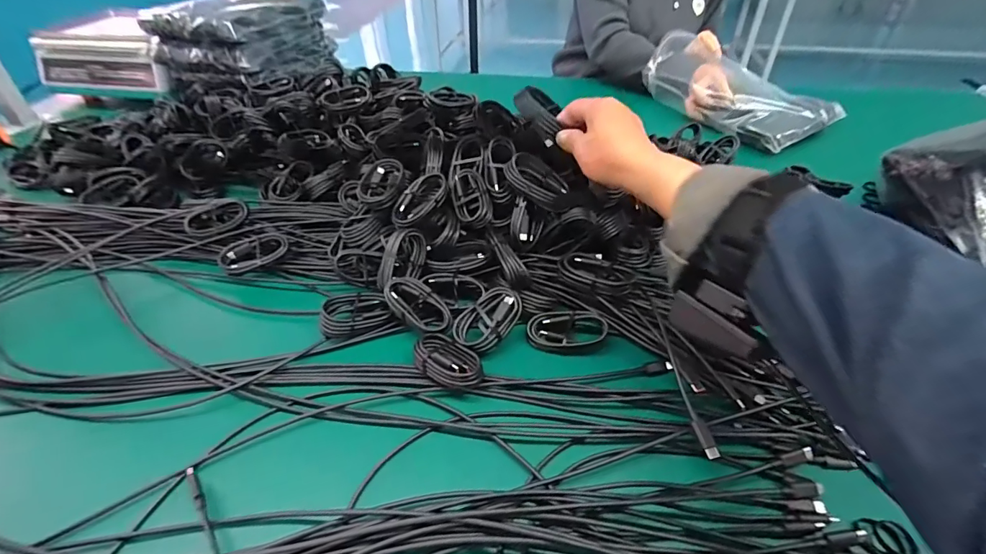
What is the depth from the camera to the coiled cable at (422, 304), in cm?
43.8
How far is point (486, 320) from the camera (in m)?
0.411
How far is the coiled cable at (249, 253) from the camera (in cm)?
50.4
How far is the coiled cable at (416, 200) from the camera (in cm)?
49.5
